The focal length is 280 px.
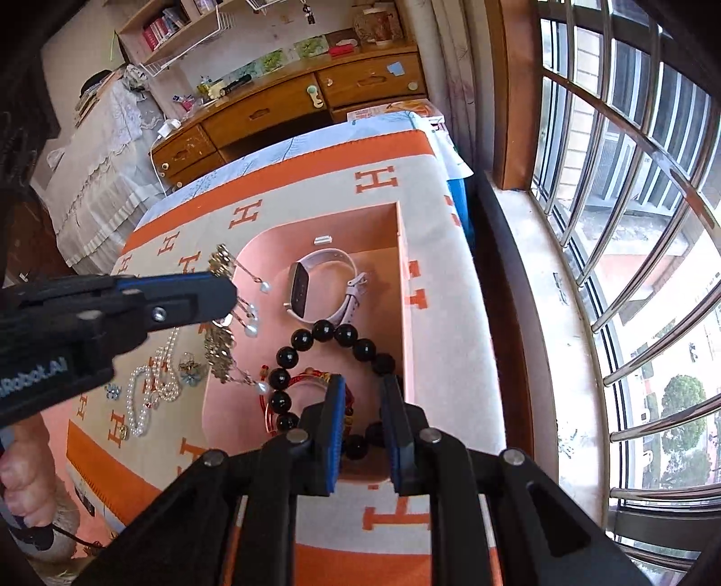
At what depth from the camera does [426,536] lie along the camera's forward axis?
11.9 centimetres

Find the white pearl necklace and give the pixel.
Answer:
(147,392)

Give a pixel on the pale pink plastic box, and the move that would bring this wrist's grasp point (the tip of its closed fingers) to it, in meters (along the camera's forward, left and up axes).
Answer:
[381, 289], offset (0.080, -0.015, 0.053)

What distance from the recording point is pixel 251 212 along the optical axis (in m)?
0.320

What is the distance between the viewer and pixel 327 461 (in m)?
0.072

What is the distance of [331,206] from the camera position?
0.279 m

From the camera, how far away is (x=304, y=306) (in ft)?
0.708

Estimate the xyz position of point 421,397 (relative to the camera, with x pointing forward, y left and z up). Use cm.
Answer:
(16.5, -3.8, -5.4)

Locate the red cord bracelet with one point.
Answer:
(307, 381)

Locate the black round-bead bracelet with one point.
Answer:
(335, 333)

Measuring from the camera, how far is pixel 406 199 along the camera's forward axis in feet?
0.838

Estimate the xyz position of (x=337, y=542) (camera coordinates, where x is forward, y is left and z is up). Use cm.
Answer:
(12.8, 1.5, -14.7)

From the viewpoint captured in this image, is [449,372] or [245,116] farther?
[245,116]

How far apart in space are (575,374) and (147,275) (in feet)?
2.645

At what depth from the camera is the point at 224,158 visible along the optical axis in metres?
0.916

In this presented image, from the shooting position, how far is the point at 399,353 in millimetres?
179

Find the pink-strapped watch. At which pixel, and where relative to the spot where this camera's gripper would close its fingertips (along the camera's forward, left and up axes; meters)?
[322,289], offset (0.095, 0.032, 0.054)

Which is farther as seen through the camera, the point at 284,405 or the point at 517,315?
the point at 517,315

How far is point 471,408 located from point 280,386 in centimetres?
12.2

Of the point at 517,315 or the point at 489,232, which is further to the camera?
the point at 489,232

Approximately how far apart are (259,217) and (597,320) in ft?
2.079

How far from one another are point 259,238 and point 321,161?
7.82 inches
